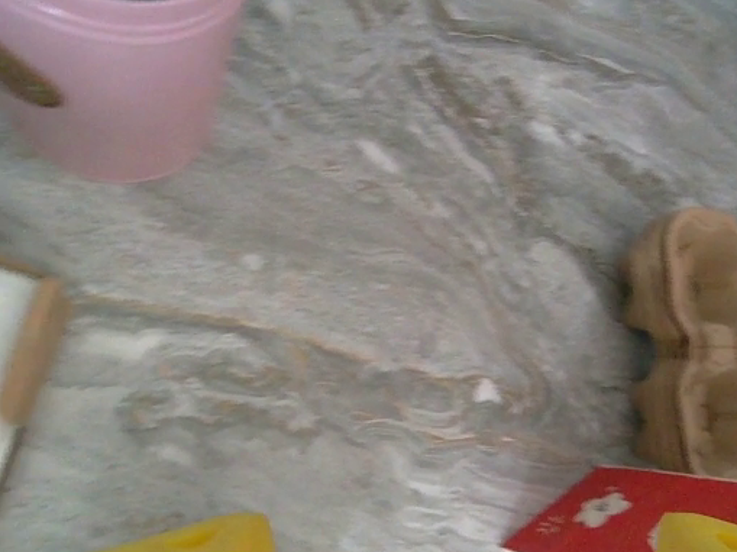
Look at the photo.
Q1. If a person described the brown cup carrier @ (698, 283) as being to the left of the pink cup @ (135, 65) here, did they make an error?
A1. yes

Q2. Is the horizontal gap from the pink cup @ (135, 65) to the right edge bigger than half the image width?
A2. yes

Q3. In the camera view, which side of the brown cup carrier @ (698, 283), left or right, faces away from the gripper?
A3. right

